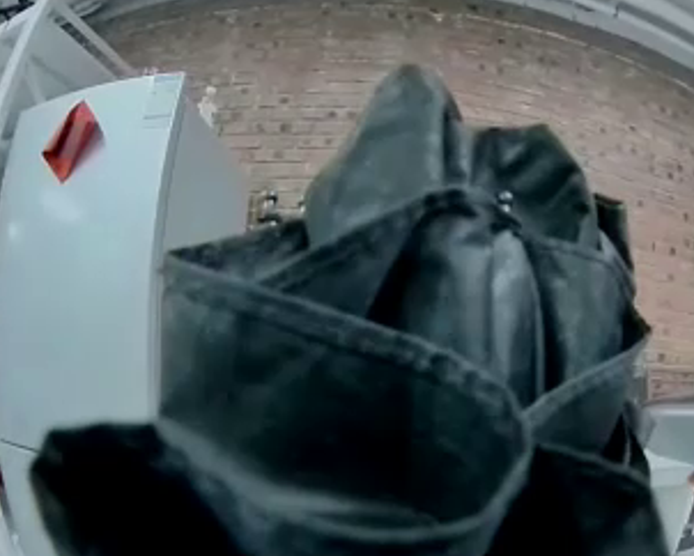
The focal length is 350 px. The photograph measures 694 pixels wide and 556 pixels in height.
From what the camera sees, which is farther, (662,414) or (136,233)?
(136,233)

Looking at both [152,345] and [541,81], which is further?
[541,81]

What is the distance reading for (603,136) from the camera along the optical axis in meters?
1.29

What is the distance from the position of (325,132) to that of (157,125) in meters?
0.76

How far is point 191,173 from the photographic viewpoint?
2.762 feet

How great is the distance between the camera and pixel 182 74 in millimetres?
736

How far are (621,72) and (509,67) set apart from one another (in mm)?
632

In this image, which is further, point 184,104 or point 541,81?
point 541,81

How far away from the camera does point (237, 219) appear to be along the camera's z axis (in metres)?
1.17

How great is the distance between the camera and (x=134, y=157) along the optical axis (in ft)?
2.35

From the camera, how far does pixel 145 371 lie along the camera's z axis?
656 mm

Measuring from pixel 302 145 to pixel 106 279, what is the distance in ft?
2.97

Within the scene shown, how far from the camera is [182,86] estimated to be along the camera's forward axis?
737 mm

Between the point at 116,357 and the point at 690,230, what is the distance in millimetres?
2168

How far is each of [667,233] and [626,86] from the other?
0.76 meters

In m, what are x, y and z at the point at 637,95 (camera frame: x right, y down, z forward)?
(1.340, -0.991, 1.323)

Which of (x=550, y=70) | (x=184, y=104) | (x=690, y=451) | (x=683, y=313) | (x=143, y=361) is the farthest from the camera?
(x=550, y=70)

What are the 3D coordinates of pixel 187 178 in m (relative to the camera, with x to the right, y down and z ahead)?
(-0.374, -0.242, 0.821)

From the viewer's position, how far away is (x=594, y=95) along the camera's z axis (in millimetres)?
1330

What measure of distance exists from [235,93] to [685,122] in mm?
2141

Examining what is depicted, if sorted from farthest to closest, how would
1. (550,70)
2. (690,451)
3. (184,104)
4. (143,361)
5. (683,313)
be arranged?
(550,70), (683,313), (184,104), (143,361), (690,451)

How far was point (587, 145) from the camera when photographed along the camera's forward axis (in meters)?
1.29

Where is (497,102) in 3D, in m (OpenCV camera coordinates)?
(0.587, -0.756, 1.343)
